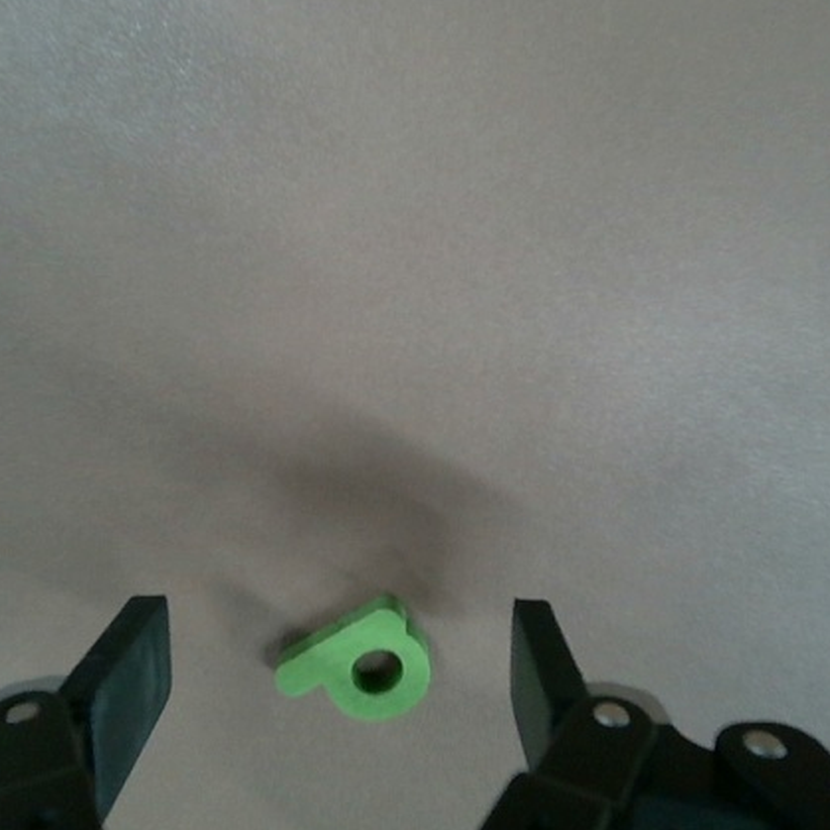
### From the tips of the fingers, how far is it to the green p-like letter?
1.2 centimeters.

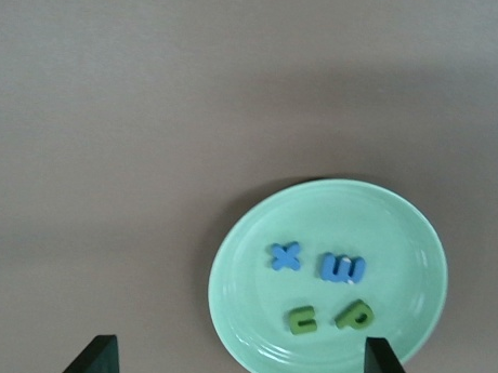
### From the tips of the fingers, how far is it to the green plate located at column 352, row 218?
21.3 centimeters.

